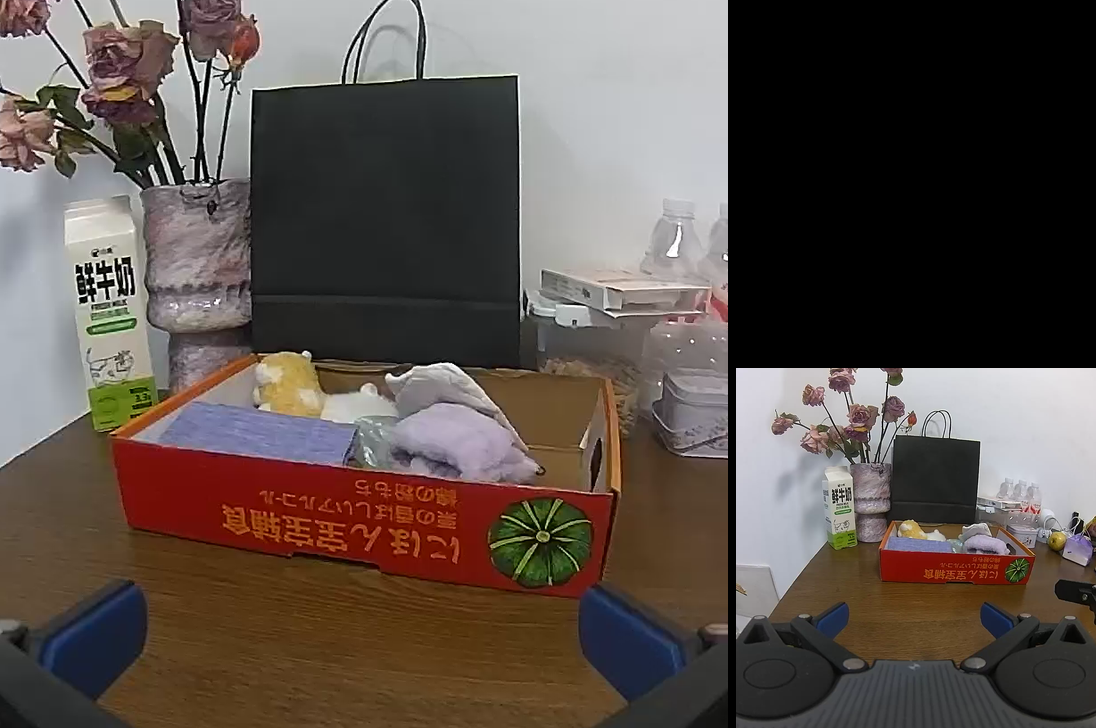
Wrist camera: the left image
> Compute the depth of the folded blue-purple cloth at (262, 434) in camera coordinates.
Looks like 18 inches.
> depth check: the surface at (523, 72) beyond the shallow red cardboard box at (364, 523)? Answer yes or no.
Yes
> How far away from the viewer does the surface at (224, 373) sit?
Close to 22 inches.
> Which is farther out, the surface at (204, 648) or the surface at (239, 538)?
The surface at (239, 538) is farther.
